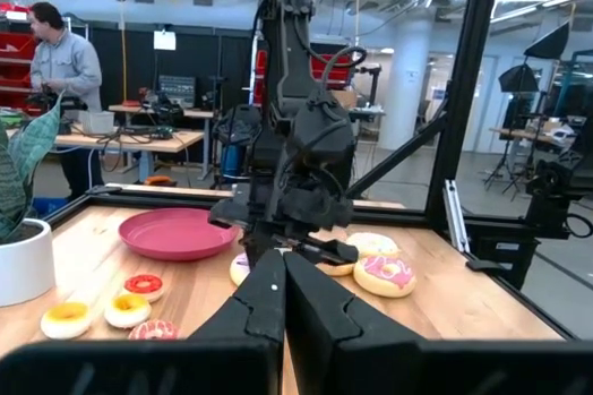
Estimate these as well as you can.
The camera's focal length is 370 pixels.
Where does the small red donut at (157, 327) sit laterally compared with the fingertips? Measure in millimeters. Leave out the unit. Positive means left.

+105

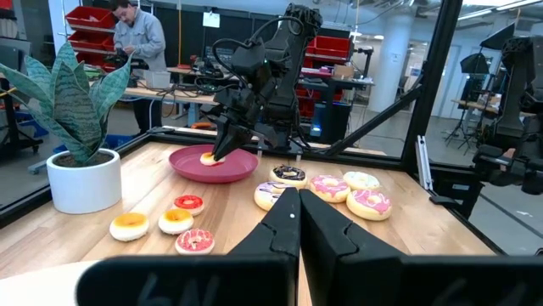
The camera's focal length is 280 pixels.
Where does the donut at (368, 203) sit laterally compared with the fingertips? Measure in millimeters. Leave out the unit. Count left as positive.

-159

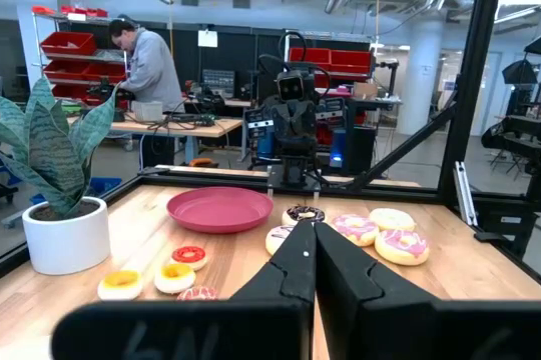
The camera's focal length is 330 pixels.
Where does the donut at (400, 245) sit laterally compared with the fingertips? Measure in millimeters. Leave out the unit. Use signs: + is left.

-165

